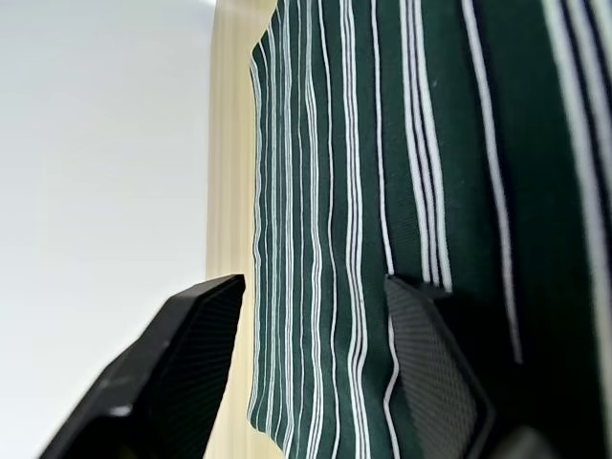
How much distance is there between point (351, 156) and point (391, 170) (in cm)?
3.1

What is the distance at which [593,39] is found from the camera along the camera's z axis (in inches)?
2.37

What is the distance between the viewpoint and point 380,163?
121 mm

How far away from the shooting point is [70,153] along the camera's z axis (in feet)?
1.637

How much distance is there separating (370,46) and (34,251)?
1.872 feet

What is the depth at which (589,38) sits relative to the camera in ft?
0.199

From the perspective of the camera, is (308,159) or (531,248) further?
(308,159)

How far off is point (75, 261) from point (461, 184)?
58.3 centimetres

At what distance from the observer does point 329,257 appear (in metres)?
0.158

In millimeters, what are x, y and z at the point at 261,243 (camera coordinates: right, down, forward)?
(-46, -4, 274)

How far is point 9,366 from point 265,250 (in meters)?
0.466

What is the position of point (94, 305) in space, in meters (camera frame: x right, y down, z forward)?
(-0.355, 0.095, 0.478)

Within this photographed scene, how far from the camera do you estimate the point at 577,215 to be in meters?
0.065

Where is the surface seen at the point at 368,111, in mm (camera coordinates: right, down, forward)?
(26, -61, 128)

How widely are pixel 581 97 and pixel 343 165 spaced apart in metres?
0.094

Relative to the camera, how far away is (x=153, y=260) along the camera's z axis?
53.1cm

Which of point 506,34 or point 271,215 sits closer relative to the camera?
point 506,34

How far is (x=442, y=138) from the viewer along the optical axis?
94 mm

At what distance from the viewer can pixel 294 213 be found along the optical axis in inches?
8.18

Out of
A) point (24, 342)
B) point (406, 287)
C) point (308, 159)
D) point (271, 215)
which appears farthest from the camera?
point (24, 342)

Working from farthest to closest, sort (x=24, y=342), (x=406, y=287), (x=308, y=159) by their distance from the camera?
(x=24, y=342) > (x=308, y=159) > (x=406, y=287)

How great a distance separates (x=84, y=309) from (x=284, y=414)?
1.424 feet

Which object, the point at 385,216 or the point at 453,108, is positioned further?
the point at 385,216
